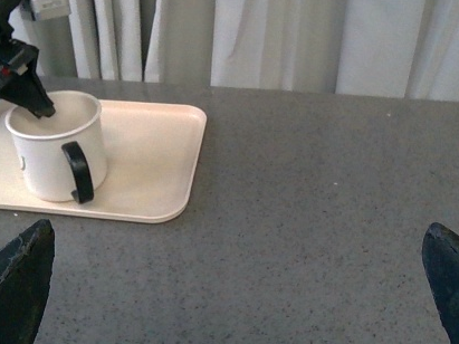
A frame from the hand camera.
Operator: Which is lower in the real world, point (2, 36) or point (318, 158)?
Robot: point (318, 158)
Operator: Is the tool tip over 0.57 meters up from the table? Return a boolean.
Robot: false
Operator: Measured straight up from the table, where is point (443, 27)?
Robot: roughly 0.122 meters
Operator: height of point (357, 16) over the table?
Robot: roughly 0.128 meters
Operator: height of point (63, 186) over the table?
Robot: roughly 0.024 meters
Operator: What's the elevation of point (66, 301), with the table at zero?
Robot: roughly 0.000 meters
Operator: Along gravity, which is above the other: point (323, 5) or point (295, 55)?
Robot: point (323, 5)
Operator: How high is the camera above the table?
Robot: roughly 0.312 meters
